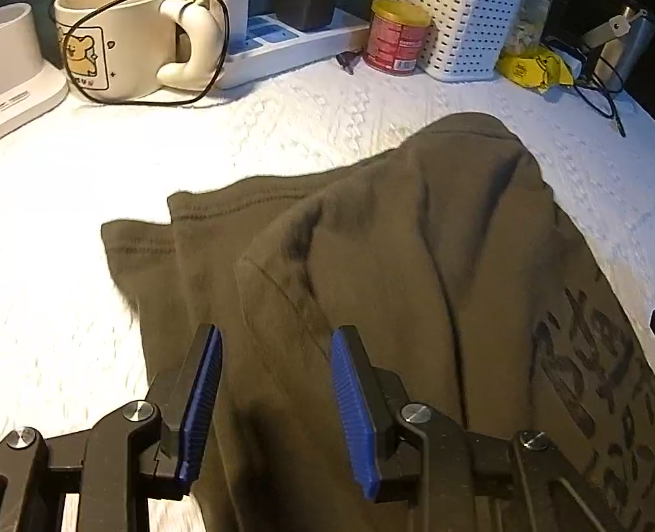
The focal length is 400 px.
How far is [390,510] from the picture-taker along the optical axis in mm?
127

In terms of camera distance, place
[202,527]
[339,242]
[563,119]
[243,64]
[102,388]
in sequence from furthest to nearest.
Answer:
[563,119] > [243,64] > [339,242] > [102,388] > [202,527]

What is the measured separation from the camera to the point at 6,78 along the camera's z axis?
0.21m

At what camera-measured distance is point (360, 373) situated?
0.317ft

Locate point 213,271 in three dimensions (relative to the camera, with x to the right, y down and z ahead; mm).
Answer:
(-50, 3, 172)

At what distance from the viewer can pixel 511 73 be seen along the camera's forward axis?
38.5 centimetres

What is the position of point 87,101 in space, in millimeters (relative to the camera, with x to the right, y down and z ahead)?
(-181, -125, 244)

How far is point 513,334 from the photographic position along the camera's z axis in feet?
0.57

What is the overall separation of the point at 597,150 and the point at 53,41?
0.55 m

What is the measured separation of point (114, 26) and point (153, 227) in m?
0.15

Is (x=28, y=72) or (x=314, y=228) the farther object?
(x=28, y=72)

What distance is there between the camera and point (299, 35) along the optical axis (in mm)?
304

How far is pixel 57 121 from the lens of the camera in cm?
22.4

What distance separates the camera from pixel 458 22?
0.30 meters

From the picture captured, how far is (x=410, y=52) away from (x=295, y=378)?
0.31 metres

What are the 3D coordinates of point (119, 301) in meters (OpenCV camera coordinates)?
(-0.097, 0.018, 0.168)

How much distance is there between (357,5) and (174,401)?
0.40 metres

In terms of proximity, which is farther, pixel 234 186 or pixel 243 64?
pixel 243 64

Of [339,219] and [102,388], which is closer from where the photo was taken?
[102,388]

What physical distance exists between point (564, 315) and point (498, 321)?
5.0 centimetres

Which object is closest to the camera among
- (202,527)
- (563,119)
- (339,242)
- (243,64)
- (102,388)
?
(202,527)

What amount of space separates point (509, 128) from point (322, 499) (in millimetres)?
338

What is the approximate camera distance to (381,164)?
0.726ft
